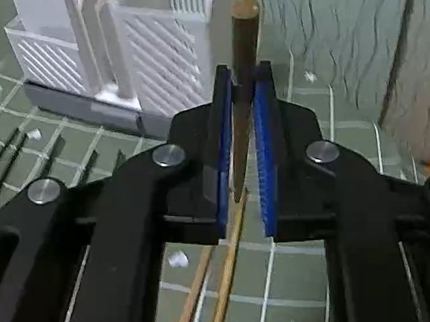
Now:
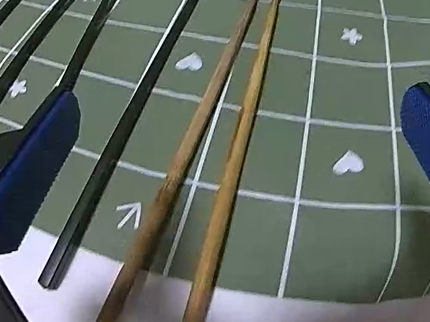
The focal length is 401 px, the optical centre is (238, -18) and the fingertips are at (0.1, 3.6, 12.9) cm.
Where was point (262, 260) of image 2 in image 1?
out of view
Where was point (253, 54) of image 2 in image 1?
[225, 251]
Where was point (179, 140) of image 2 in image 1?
[177, 320]
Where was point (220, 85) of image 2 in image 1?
[202, 278]
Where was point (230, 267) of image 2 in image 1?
out of view
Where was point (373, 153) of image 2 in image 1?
out of view
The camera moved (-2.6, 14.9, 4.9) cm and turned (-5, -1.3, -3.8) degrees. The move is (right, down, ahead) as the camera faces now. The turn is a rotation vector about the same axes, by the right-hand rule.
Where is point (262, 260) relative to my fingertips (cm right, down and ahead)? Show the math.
Match in image 1: out of view, so can't triangulate
Estimated depth ≈ 13.9 cm
Right of the camera ≈ 1.0 cm
Down from the camera ≈ 11.7 cm
Offset = (right, down, depth) − fingertips = (1.0, 11.7, 13.9) − (0.1, 3.6, 12.9) = (0.9, 8.1, 1.0) cm
Between the fingers? no
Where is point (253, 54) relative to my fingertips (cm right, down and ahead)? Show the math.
Match in image 1: (225, 251)
Lens distortion: too large to triangulate
Estimated depth ≈ 24.5 cm
Right of the camera = (x − centre x) × depth ÷ focal length = (253 − 238) × 24.5 ÷ 401 = 0.9 cm
Down from the camera = (y − centre y) × depth ÷ focal length = (54 − (-18)) × 24.5 ÷ 401 = 4.4 cm
Offset = (right, down, depth) − fingertips = (0.9, 4.4, 24.5) − (0.1, 3.6, 12.9) = (0.8, 0.8, 11.6) cm
Between the fingers? no
